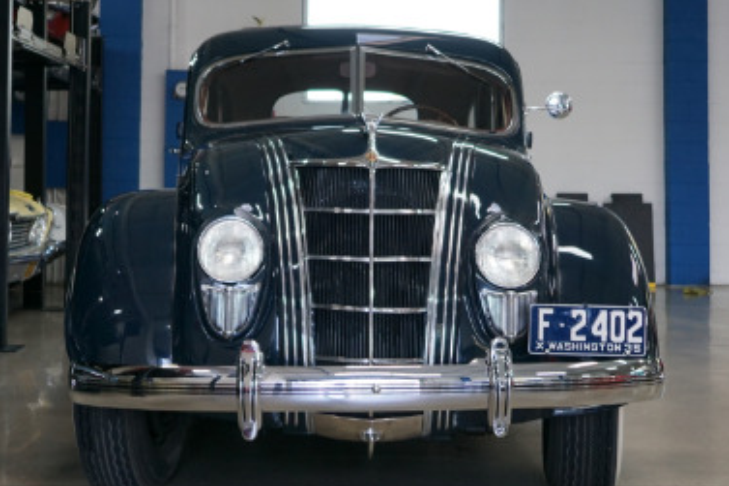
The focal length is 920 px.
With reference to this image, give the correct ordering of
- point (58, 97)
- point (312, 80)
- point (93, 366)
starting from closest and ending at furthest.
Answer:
point (93, 366) < point (312, 80) < point (58, 97)

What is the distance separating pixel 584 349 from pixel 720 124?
916 centimetres

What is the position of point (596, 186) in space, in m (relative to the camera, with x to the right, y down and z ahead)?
(2.73, -0.66, 10.85)

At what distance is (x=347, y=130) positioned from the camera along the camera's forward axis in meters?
2.90

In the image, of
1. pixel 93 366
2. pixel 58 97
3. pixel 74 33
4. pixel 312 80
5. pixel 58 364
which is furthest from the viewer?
pixel 58 97

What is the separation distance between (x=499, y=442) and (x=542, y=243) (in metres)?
1.38

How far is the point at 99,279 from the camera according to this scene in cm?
264

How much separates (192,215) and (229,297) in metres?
0.29

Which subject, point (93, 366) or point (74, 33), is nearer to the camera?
point (93, 366)

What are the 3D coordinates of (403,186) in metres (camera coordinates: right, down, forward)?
(0.11, -0.16, 2.65)

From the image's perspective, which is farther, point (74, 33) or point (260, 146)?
point (74, 33)

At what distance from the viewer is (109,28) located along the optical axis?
1058cm

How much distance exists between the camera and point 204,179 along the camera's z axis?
2731mm

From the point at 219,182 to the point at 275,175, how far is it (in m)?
0.17

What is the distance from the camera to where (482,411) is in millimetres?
2576

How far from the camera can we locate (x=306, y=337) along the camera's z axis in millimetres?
2551

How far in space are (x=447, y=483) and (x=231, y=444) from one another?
953mm

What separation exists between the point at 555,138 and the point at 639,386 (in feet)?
28.0

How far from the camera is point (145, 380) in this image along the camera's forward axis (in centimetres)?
245

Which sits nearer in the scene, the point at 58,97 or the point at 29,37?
the point at 29,37

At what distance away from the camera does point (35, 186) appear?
790cm

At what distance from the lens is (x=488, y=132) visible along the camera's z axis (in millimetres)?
3735

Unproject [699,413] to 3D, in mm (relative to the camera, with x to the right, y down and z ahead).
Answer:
(1532, 777, 4272)
